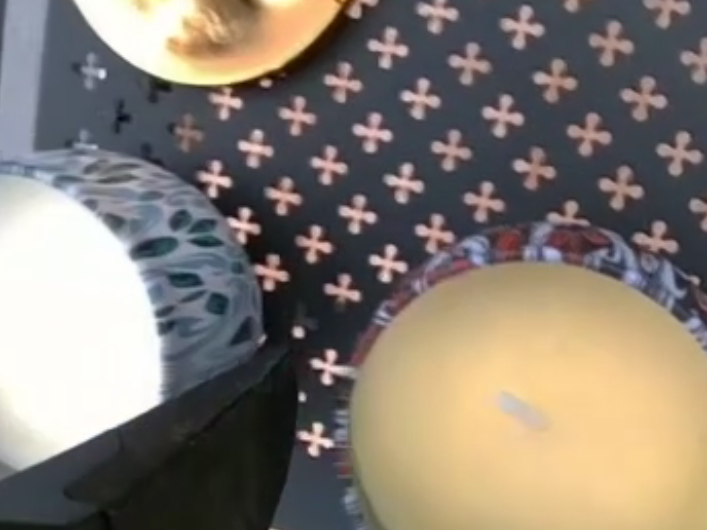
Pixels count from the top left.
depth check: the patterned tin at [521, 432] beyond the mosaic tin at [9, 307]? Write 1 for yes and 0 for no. 0
